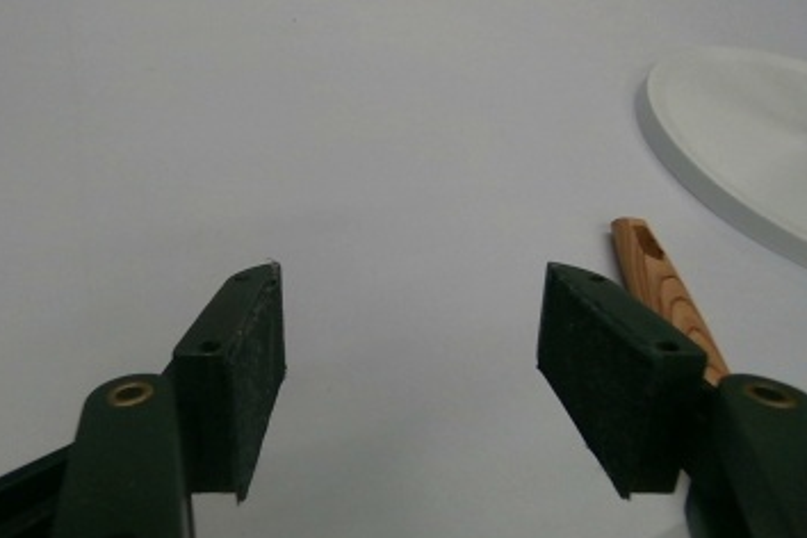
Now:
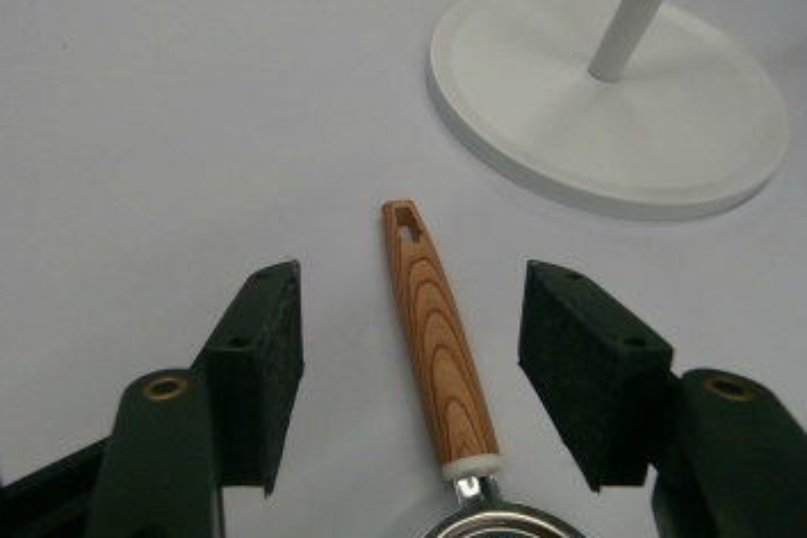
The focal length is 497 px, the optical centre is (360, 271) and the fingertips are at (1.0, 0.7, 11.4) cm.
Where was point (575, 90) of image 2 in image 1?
[799, 154]
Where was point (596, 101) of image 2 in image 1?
out of view
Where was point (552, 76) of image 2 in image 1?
[775, 138]
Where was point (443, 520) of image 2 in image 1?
out of view
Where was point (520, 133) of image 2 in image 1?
[745, 181]
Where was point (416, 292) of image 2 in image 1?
[670, 308]
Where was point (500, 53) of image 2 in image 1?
[718, 107]
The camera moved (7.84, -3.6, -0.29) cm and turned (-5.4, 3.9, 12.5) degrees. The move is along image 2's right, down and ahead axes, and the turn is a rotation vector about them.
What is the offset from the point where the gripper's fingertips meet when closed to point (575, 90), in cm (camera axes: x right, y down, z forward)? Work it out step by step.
Same point in image 1: (799, 154)
Lens distortion: small
Without the rotation = (799, 154) rotated by (5.4, -3.9, -12.5) degrees = (717, 23)
Shift in x = 717 - 575 = 142 px
Pixels from centre = 717 - 360 = 357 px
Depth = (focal length · move right - pixels from centre · move ahead) / shift = (497 · 7.84 - 357 · (-0.29)) / 142 = (3896.48 - (-103.53)) / 142 = 4000.01 / 142 = 28.2 cm
Right of the camera ≈ 12.3 cm
Down from the camera ≈ -10.4 cm
Offset = (right, down, depth) - fingertips = (12.3, -10.4, 28.2) - (1.0, 0.7, 11.4) = (11.3, -11.1, 16.8) cm
Between the fingers? no
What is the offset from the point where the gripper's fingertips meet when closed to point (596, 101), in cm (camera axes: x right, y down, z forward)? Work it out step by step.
Same point in image 1: out of view, so can't triangulate
Depth ≈ 27.5 cm
Right of the camera ≈ 13.2 cm
Down from the camera ≈ -9.5 cm
Offset = (right, down, depth) - fingertips = (13.2, -9.5, 27.5) - (1.0, 0.7, 11.4) = (12.2, -10.2, 16.1) cm
Between the fingers? no
